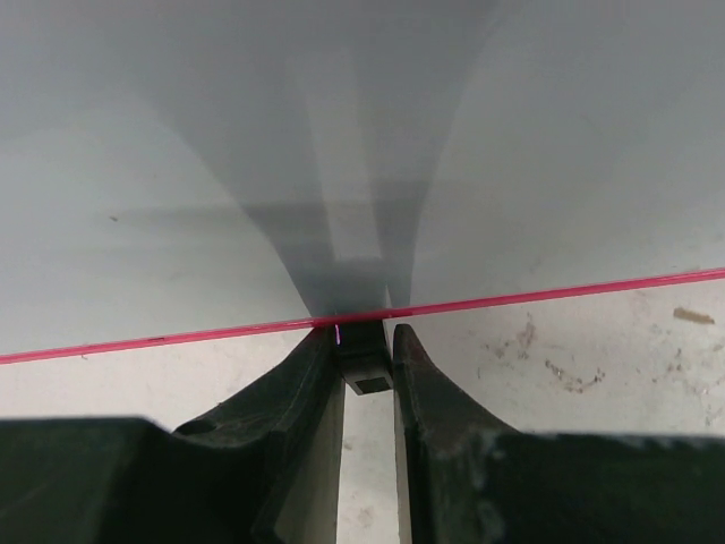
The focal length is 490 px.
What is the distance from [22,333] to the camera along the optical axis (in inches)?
7.57

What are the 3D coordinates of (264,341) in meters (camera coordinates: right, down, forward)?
(-0.035, 0.025, 0.176)

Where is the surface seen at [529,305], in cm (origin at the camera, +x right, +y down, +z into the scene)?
(5.4, 1.1, 15.6)

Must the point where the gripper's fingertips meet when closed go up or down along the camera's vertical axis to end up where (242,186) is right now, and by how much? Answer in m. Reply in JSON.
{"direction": "up", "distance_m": 0.046}

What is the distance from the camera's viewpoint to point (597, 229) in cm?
14.6

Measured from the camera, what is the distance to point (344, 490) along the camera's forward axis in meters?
0.185

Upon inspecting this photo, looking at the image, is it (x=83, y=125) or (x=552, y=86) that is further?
(x=83, y=125)

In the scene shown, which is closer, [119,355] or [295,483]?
[295,483]

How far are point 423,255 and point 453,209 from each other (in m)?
0.019

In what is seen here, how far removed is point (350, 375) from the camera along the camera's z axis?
14.0 centimetres

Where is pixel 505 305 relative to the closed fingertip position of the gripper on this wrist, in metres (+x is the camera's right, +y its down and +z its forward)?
(0.046, -0.008, 0.008)

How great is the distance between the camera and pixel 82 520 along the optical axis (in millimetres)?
31

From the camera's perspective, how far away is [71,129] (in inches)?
6.22

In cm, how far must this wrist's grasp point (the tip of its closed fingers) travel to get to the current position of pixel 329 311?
2.8

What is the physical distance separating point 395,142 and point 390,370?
66mm

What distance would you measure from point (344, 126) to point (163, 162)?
6.0 centimetres

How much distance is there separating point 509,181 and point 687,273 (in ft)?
0.205

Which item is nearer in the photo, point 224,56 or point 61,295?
point 224,56

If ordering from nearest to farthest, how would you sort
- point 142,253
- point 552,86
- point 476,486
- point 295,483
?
1. point 476,486
2. point 295,483
3. point 552,86
4. point 142,253

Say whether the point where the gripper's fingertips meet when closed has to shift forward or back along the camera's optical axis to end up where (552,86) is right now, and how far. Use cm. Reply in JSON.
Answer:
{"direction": "back", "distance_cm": 2.2}

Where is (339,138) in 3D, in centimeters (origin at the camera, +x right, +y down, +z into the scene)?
(-0.7, -3.9, 14.4)

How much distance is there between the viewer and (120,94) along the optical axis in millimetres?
150

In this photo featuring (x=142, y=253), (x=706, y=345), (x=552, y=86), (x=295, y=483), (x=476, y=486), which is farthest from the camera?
(x=142, y=253)

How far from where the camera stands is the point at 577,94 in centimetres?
12.7

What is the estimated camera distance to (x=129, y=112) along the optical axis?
152 millimetres

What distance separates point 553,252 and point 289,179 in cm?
8.6

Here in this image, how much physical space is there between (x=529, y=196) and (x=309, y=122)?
0.068 meters
